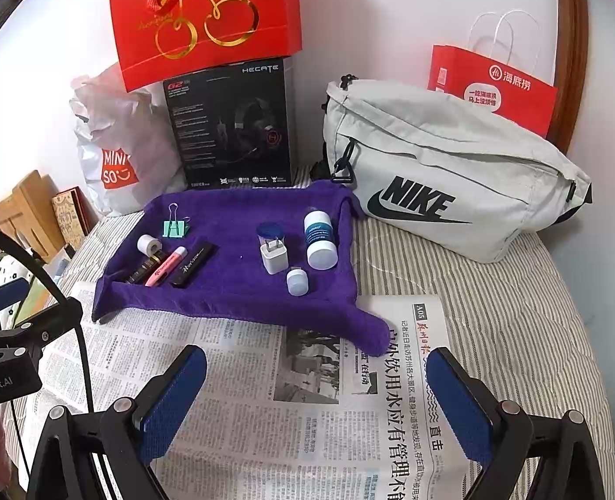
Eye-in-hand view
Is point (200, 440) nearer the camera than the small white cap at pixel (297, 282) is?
yes
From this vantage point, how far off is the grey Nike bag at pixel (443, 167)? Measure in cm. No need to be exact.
29 cm
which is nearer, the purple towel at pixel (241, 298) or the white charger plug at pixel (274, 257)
the purple towel
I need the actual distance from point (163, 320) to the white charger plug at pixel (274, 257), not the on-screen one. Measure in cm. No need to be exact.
16 cm
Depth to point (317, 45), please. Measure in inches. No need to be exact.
15 in
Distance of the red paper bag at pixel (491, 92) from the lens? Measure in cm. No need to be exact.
30 cm
